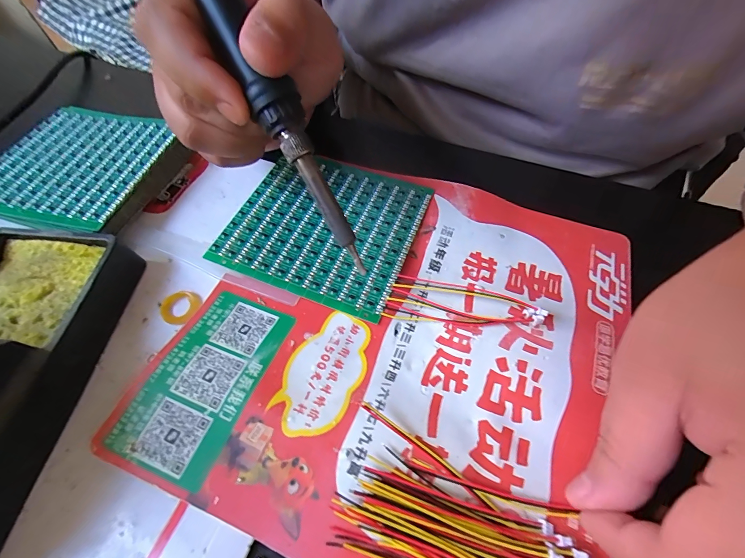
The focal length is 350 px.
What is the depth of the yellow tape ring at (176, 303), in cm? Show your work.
Endpoints: (159, 304), (201, 304)
Physical span: about 2.2 cm
Span in the image = 201 - 159 = 42 px
Depth = focal length * physical span / span in the image = 350 * 2.2 / 42 = 18.3 cm
